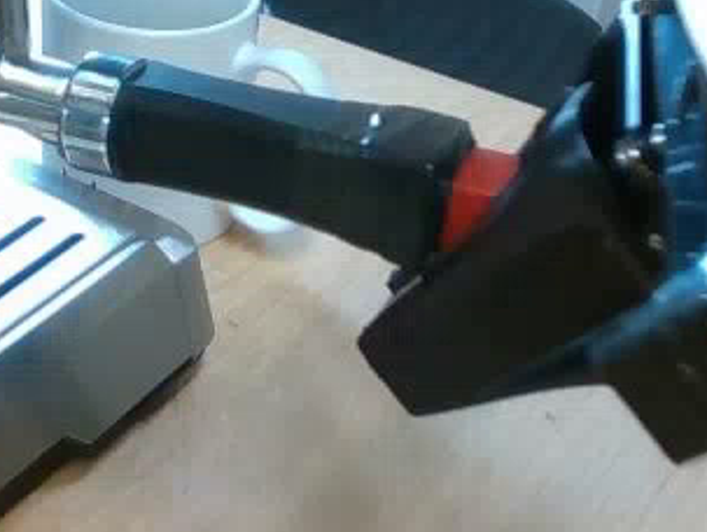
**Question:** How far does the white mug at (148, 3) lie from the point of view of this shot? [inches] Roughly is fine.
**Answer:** 22

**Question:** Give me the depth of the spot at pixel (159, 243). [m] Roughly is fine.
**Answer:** 0.45

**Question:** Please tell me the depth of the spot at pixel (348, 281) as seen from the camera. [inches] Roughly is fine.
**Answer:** 21

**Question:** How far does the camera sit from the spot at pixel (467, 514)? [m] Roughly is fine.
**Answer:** 0.45

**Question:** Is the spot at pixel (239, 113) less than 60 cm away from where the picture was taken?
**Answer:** Yes

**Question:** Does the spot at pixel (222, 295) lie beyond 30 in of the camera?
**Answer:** No

